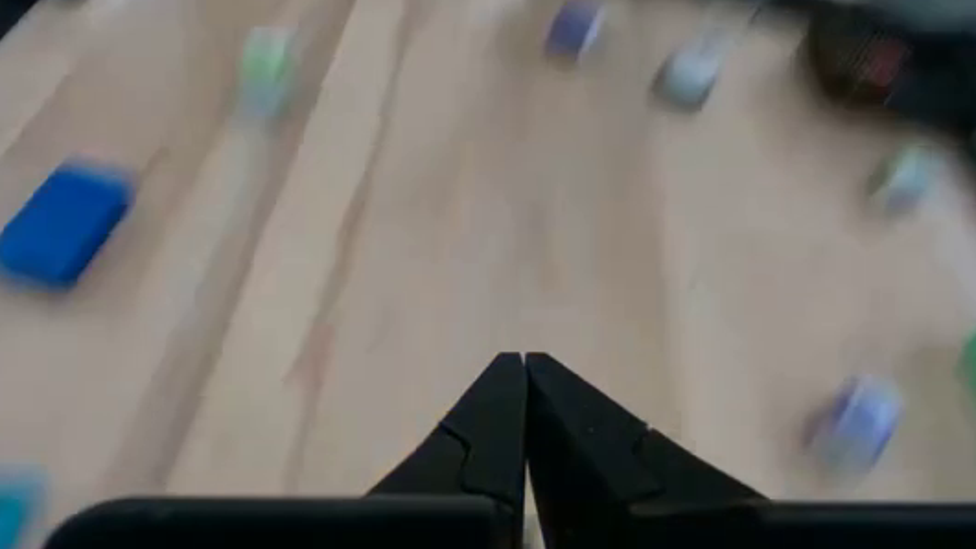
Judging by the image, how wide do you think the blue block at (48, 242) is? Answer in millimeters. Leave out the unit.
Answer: 40
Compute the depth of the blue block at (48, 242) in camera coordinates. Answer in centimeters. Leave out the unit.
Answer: 26.9
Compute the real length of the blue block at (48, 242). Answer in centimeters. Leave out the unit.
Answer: 6.6
